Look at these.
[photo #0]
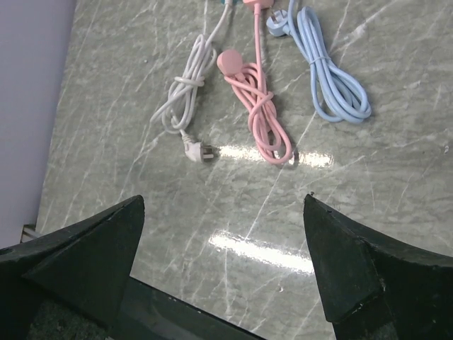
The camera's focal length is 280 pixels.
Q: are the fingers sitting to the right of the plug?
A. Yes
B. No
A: B
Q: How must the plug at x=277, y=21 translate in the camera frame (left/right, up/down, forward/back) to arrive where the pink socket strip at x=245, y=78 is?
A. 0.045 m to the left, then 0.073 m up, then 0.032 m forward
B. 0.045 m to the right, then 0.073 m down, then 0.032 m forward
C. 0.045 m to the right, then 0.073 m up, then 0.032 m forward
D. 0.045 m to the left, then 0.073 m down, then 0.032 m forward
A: D
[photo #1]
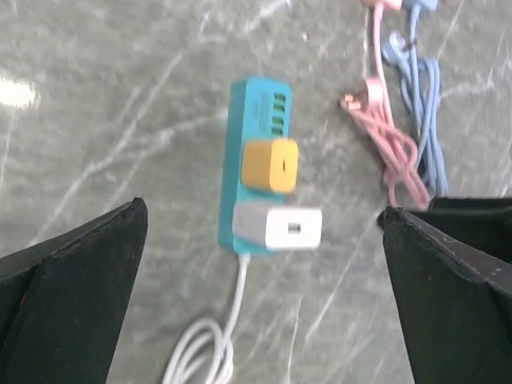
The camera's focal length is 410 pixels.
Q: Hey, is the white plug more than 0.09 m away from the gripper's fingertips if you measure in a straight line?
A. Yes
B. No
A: A
